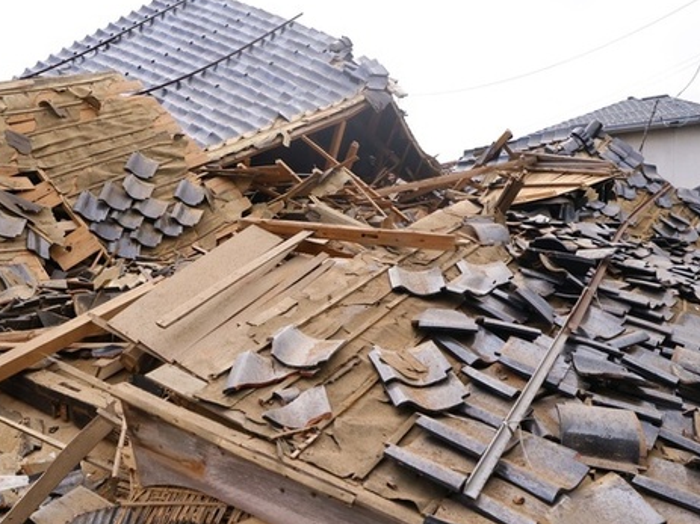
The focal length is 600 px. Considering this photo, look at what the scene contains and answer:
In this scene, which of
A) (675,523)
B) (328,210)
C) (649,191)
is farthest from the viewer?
(649,191)

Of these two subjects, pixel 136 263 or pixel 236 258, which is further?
pixel 136 263

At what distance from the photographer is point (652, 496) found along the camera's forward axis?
289 cm

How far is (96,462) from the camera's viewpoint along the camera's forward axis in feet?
14.6

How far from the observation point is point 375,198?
26.7 feet

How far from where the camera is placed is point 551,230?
679cm

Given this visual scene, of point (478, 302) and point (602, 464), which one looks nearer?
point (602, 464)

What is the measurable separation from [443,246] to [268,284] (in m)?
1.62

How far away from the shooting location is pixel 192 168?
882 cm

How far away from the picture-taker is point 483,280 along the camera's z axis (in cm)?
465

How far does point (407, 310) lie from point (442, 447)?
4.53 feet

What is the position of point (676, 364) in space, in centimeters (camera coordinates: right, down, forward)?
(231, 74, 435)

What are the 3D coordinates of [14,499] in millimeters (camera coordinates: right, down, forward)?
(-2372, 1673, 4026)

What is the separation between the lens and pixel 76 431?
4.87 meters

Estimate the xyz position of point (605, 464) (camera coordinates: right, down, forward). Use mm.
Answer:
(1280, 1026, 3048)

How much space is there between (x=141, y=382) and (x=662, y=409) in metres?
3.13

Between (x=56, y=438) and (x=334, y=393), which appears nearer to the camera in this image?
(x=334, y=393)

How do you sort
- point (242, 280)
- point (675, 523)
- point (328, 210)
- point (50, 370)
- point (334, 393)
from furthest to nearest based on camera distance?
point (328, 210), point (50, 370), point (242, 280), point (334, 393), point (675, 523)

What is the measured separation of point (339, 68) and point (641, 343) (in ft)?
27.7

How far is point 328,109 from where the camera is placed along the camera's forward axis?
10291 millimetres

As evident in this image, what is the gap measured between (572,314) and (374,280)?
1.61 meters

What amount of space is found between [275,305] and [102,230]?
4517 mm

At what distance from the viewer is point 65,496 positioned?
4031mm
